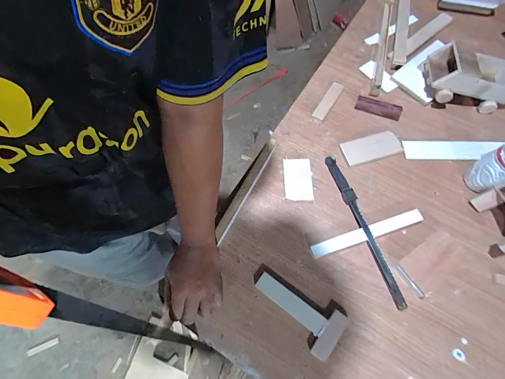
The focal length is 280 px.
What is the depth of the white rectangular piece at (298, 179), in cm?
58.0
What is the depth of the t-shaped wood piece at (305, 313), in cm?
48.3
